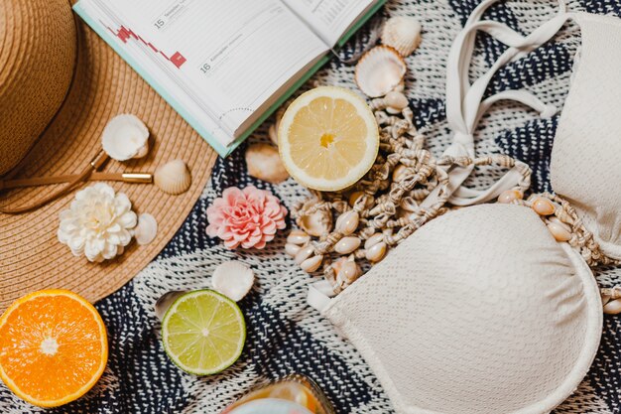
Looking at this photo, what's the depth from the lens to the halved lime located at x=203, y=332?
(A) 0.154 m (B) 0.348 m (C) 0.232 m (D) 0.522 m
(D) 0.522 m
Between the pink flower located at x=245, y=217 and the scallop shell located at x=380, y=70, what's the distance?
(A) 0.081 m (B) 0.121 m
(B) 0.121 m
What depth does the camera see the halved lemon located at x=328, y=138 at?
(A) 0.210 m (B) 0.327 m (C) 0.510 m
(C) 0.510 m
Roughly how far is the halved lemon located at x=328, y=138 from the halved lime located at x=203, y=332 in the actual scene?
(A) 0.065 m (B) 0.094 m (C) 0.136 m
(C) 0.136 m
